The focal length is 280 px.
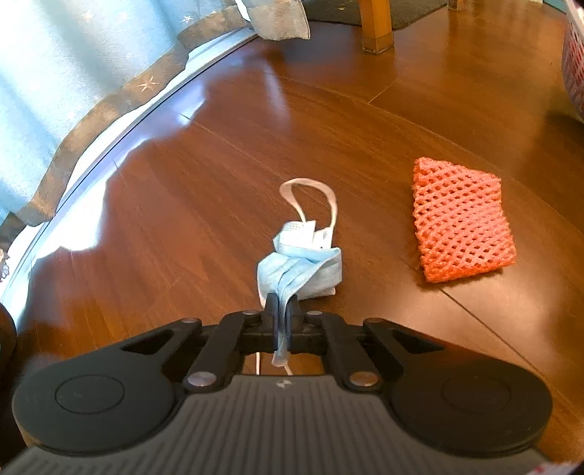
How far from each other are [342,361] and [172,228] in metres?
0.25

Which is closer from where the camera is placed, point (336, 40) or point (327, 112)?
point (327, 112)

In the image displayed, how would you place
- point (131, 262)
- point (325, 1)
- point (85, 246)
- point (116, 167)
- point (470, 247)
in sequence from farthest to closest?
point (325, 1) → point (116, 167) → point (85, 246) → point (131, 262) → point (470, 247)

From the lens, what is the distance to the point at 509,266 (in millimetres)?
161

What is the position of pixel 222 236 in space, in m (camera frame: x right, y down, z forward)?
(-0.063, -0.001, 0.245)

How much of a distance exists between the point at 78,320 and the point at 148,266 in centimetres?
13.4

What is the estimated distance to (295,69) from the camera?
1.173 feet

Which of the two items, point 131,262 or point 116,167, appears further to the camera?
point 116,167

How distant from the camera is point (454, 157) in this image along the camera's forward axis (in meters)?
0.22

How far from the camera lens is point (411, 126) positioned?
0.25m

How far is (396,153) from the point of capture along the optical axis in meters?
0.24

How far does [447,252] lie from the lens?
0.529ft

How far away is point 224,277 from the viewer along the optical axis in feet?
0.74

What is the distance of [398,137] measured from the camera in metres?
0.24

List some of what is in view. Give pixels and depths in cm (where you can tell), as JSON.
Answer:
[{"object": "crumpled light-blue face mask", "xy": [301, 268]}, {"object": "orange foam net", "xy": [460, 219]}, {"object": "wooden furniture leg", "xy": [375, 27], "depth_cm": 29.3}, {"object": "brown hem", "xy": [98, 119], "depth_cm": 35.8}]

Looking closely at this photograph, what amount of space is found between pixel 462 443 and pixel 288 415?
37 millimetres

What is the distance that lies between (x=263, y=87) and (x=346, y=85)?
4.74 inches

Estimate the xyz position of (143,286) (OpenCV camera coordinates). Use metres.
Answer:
(-0.147, 0.048, 0.245)
